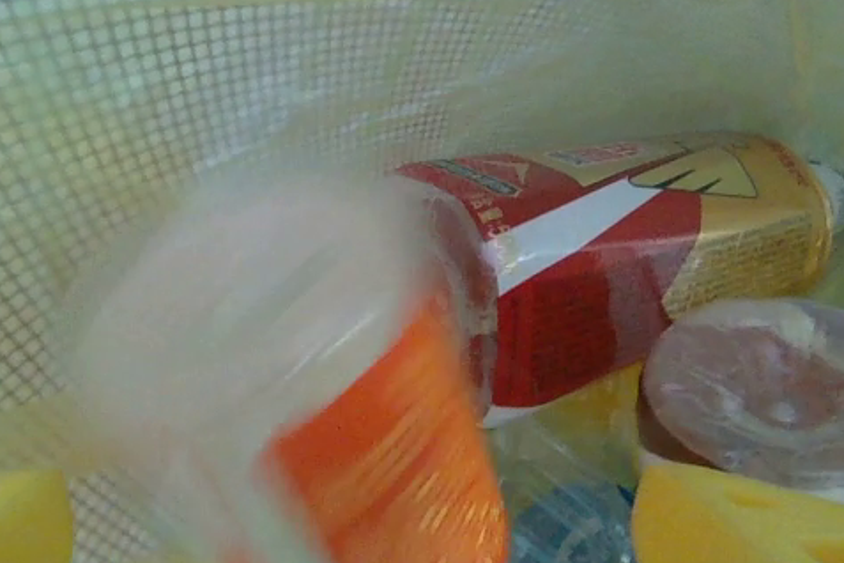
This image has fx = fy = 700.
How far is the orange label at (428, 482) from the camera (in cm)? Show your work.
True size ≈ 3.8 cm
Edges: (324, 547), (485, 447)
Size in the image = √((485 - 324)² + (547 - 447)²) = 190 px
Depth = focal length × true size / size in the image = 700 × 3.8 / 190 = 14.0 cm
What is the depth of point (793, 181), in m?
0.212
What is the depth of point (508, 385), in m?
0.172
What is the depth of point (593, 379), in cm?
17.9
